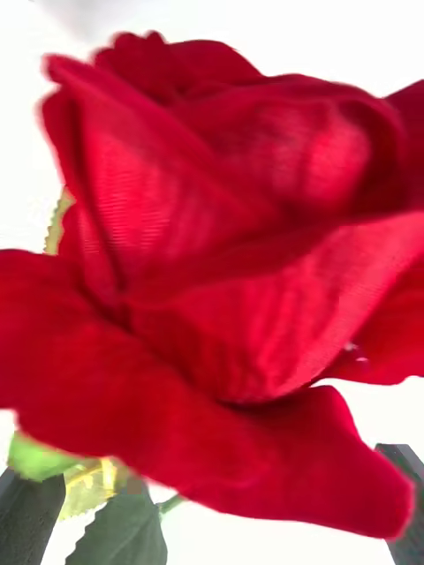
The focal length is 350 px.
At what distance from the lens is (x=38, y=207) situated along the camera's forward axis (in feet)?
0.32

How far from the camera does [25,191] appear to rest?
0.10 meters

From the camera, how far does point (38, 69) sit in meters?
0.09

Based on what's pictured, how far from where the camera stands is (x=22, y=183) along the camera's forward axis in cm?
9.4

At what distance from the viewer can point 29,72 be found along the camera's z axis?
0.09 meters

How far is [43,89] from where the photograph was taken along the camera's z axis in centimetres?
8.9

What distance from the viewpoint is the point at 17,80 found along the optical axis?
0.09 metres

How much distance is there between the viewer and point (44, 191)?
0.10 meters
